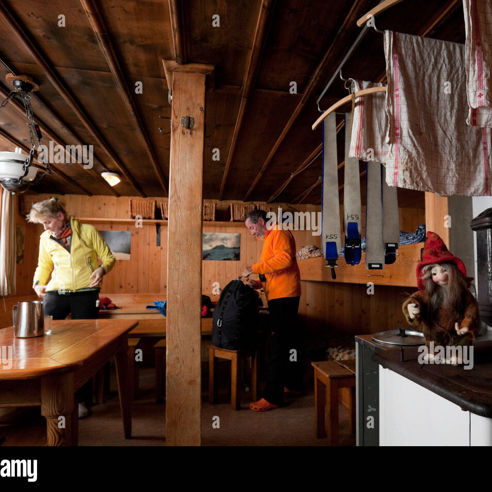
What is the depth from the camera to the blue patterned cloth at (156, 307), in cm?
429.7
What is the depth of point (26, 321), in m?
2.070
